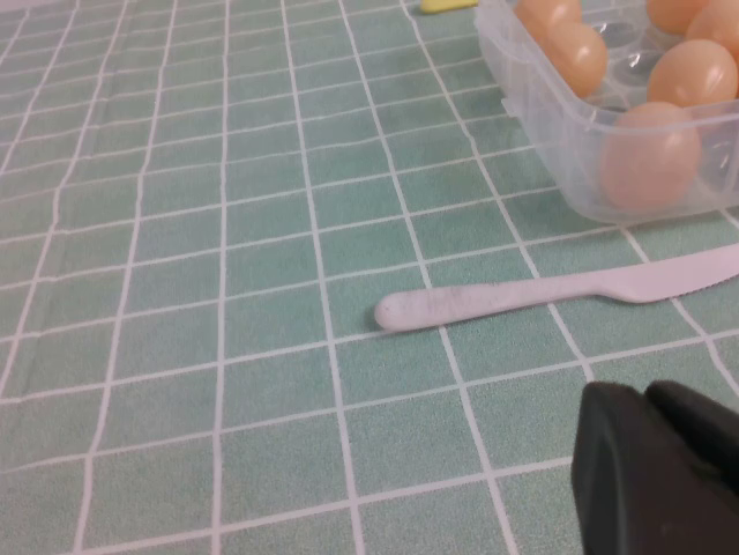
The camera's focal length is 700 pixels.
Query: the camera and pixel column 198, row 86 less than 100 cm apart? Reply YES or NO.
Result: YES
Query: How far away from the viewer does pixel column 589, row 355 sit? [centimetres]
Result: 27.7 cm
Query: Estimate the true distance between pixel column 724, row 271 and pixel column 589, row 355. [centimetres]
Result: 8.0 cm
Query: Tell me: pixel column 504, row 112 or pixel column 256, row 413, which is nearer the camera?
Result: pixel column 256, row 413
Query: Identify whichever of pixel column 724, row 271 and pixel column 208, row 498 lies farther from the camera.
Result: pixel column 724, row 271
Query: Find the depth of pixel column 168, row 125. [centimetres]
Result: 45.9 cm
